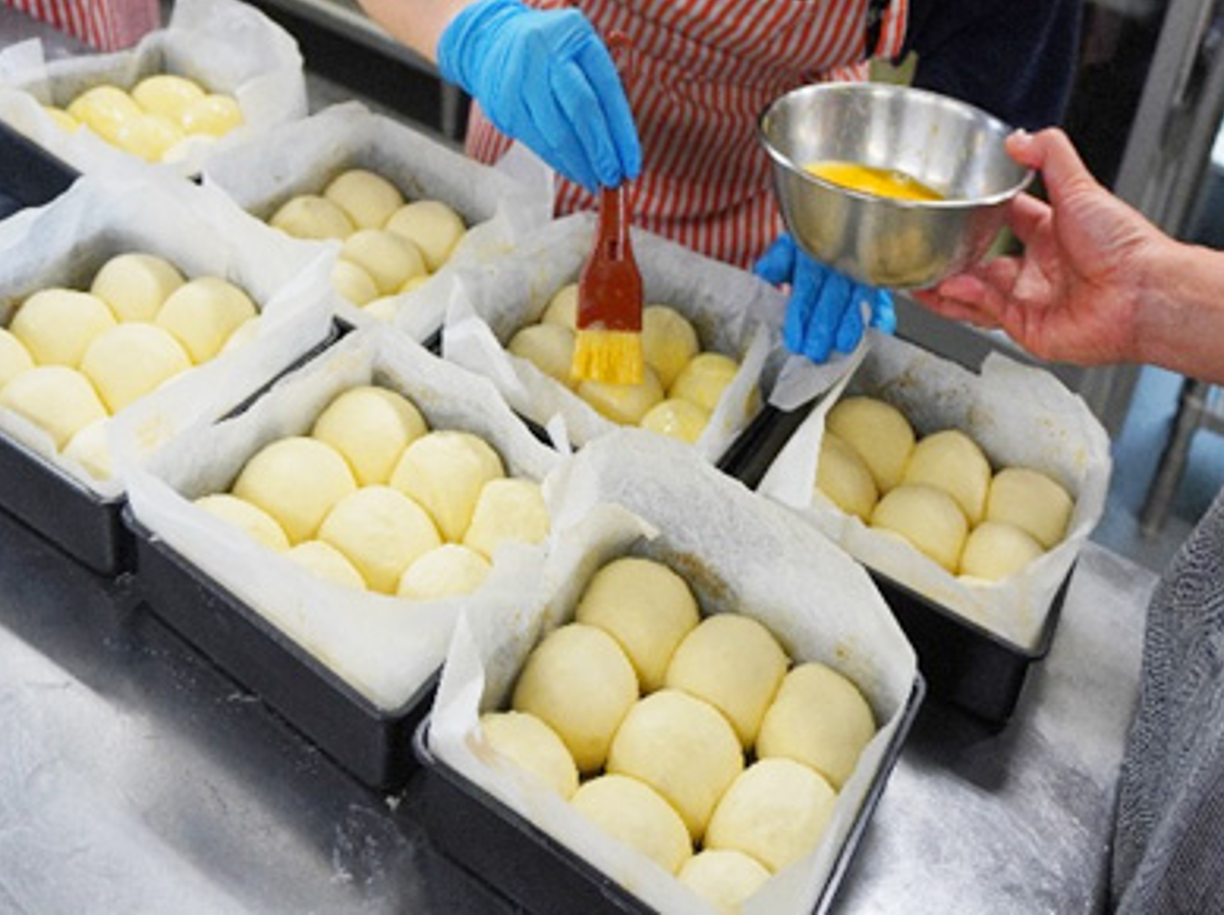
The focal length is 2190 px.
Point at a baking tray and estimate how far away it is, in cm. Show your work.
Location: (278, 668)
Endpoints: (124, 520), (413, 768)
Apparent size = √((413 − 124)² + (768 − 520)²) = 381 px
Real size ≈ 20.6 cm
Distance from the camera = focal length × real size / apparent size = 2190 × 20.6 / 381 = 118.4 cm
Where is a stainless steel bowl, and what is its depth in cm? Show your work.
Location: (904, 149)
Endpoints: (763, 139), (1005, 215)
Apparent size = √((1005 − 763)² + (215 − 139)²) = 254 px
Real size ≈ 16.7 cm
Distance from the camera = focal length × real size / apparent size = 2190 × 16.7 / 254 = 144.0 cm
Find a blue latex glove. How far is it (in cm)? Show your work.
Location: (545, 86)
Endpoints: (460, 11), (640, 171)
Apparent size = √((640 − 460)² + (171 − 11)²) = 241 px
Real size ≈ 15.5 cm
Distance from the camera = focal length × real size / apparent size = 2190 × 15.5 / 241 = 140.9 cm
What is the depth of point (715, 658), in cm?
121.3
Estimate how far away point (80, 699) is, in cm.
120.2
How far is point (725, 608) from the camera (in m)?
1.266
